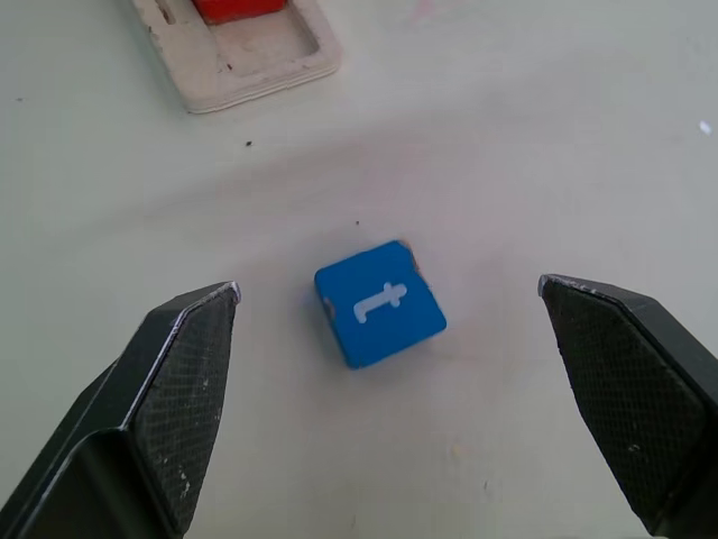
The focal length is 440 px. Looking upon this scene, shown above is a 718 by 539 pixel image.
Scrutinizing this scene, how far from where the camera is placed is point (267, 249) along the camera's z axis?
0.137m

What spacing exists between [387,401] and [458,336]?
29mm

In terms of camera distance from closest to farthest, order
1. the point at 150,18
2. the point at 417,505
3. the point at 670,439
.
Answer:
the point at 670,439
the point at 417,505
the point at 150,18

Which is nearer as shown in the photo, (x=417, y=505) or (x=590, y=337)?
(x=590, y=337)

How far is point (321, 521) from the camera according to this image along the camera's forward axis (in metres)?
0.107

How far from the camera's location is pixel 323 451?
0.114 meters

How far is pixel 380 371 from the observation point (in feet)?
0.417

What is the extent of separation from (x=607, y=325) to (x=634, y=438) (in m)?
0.018

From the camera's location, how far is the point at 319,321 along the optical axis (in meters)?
0.130

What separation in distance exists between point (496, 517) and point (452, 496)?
0.012 m

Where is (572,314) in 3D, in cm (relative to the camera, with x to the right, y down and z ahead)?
(4.4, 0.9, 8.9)

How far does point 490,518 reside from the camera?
0.114 m

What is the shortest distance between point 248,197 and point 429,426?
0.089 metres

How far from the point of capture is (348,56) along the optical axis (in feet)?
0.551

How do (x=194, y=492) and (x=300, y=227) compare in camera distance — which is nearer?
(x=194, y=492)

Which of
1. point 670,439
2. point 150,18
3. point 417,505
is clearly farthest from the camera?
point 150,18

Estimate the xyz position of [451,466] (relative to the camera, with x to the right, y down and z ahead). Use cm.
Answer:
(2.6, 5.3, 11.9)

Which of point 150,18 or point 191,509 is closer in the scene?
point 191,509

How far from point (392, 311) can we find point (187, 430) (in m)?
0.068

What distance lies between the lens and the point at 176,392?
0.068 metres

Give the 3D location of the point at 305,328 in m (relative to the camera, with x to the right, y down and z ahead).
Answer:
(-0.014, 0.017, 0.129)

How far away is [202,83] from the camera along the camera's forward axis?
151 millimetres

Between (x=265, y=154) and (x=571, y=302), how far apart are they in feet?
0.348
